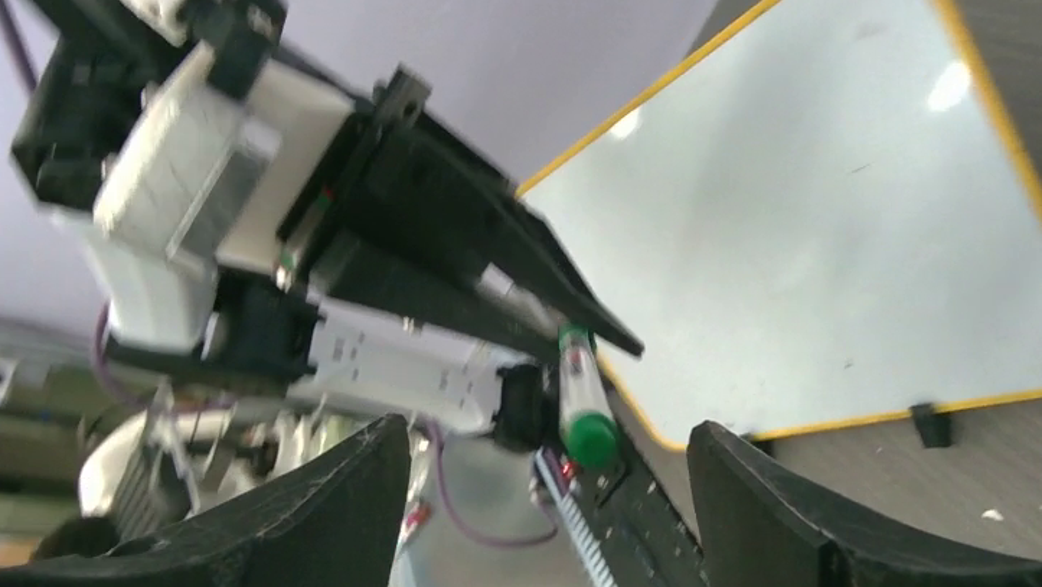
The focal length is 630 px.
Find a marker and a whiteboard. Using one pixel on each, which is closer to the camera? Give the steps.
Marker: at (588, 426), depth ≈ 14.2 cm
Whiteboard: at (800, 217), depth ≈ 38.8 cm
Comparison: 14.2 < 38.8
Closer: marker
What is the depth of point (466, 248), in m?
0.219
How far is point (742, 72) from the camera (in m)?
0.358
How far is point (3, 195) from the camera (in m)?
0.650
